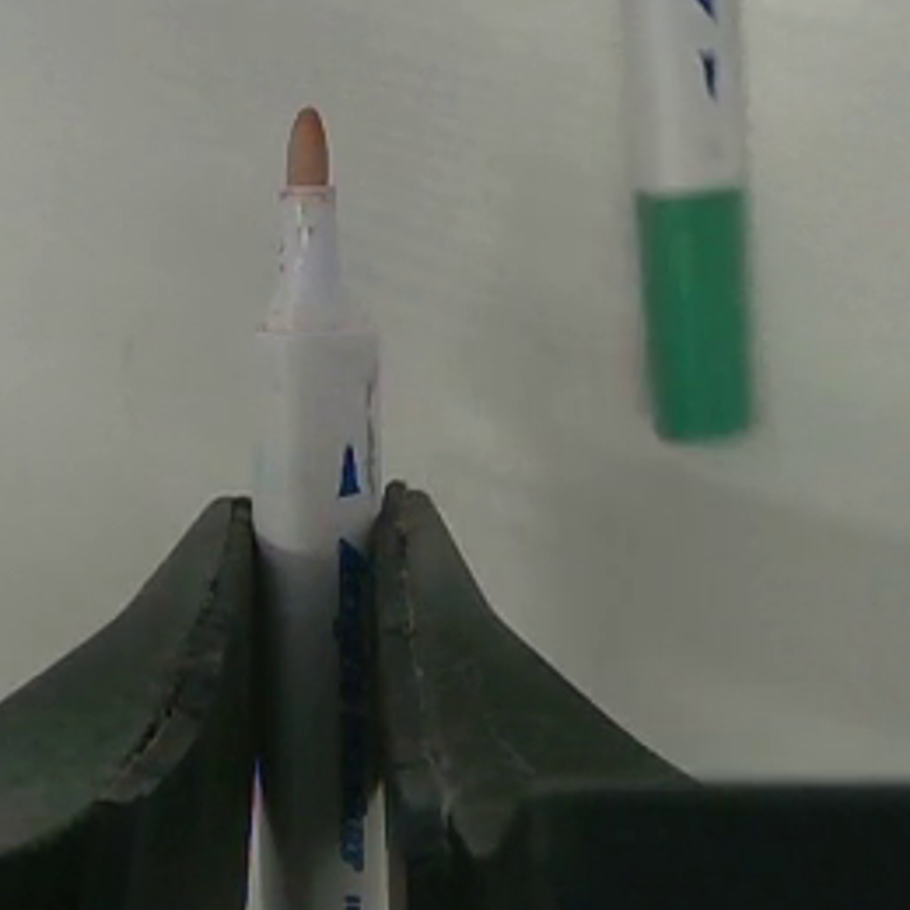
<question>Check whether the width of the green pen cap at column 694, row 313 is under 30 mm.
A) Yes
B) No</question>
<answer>A</answer>
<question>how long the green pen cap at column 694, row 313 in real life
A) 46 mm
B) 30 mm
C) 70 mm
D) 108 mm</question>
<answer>B</answer>
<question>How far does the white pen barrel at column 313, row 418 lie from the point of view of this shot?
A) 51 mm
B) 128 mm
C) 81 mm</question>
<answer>B</answer>
